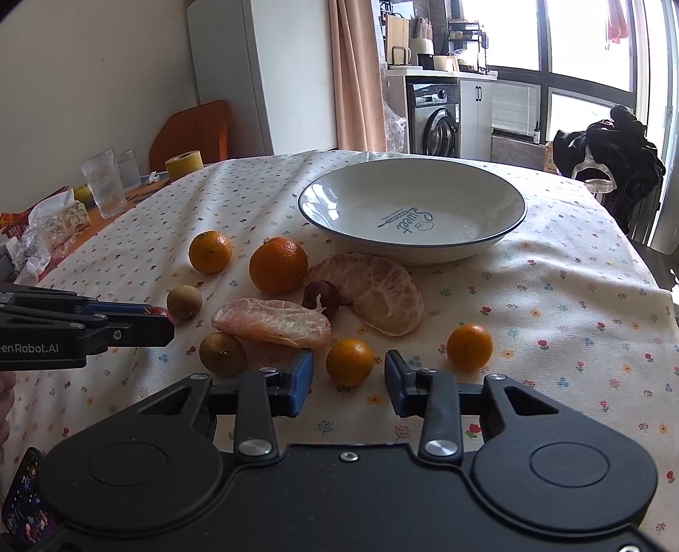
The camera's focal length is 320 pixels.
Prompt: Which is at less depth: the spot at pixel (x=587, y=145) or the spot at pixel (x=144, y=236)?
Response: the spot at pixel (x=144, y=236)

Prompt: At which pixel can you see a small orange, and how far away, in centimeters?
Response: (x=349, y=361), 16 centimetres

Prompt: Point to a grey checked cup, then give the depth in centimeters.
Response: I can't find the grey checked cup in this picture.

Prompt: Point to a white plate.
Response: (x=323, y=191)

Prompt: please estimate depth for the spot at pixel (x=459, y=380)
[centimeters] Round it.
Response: 16 centimetres

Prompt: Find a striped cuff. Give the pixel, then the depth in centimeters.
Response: This image doesn't seem to have a striped cuff in it.

